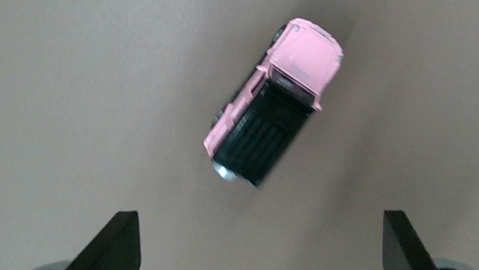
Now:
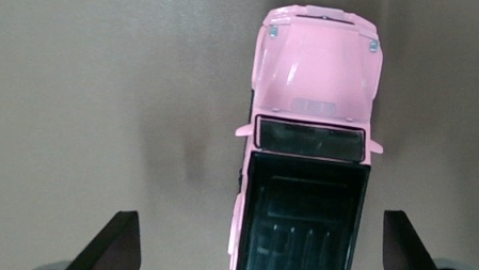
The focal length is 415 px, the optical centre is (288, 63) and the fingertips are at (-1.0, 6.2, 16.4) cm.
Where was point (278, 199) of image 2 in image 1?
[267, 104]
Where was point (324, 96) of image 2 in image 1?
[305, 71]
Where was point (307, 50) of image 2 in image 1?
[308, 45]
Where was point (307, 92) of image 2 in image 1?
[299, 65]
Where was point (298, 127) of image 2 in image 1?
[288, 79]
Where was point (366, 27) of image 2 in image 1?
[338, 48]
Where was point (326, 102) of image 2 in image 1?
[305, 74]
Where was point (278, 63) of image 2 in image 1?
[292, 45]
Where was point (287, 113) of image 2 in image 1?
[286, 70]
